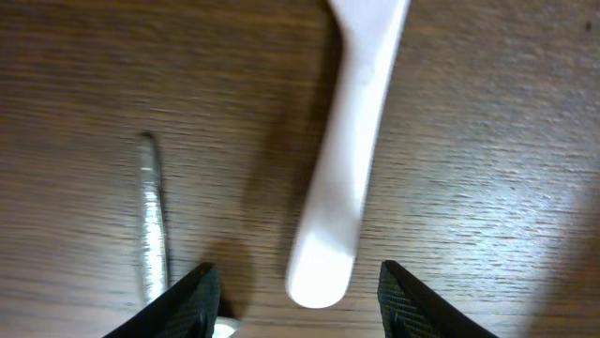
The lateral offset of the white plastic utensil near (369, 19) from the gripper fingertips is 0.7 in to the right.
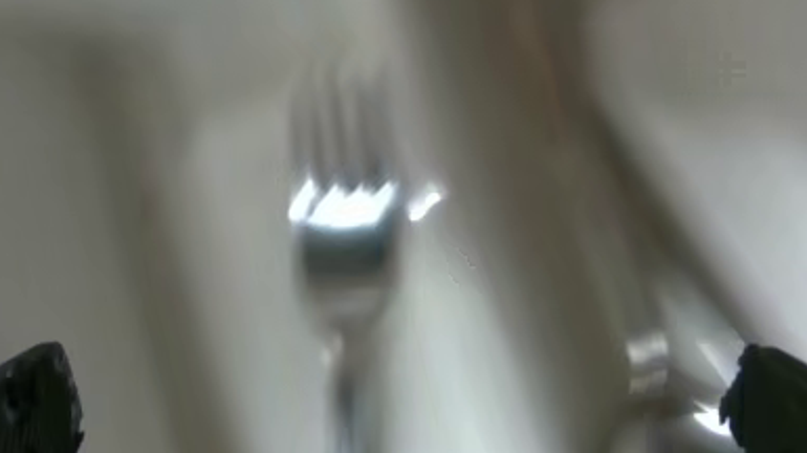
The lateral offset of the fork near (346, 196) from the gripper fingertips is 0.6 in to the left.
